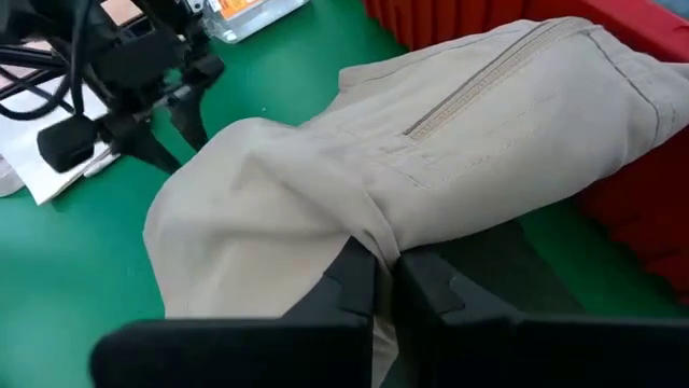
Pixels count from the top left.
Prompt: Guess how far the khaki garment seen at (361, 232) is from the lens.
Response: It's 3.8 inches away.

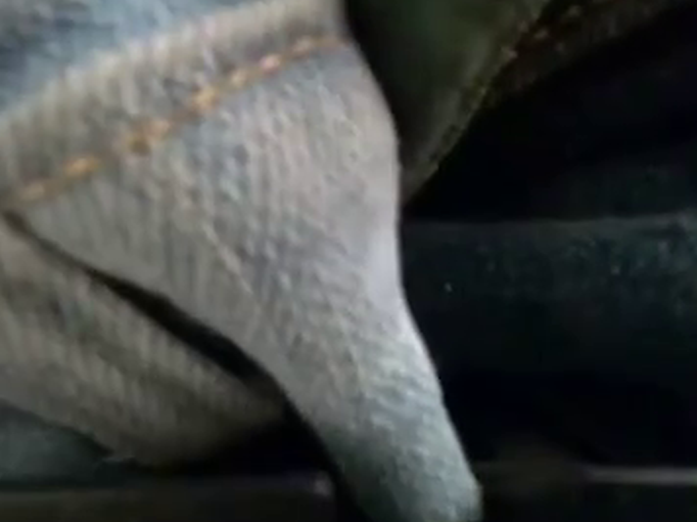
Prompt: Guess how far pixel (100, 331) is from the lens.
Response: It's 2.5 inches away.

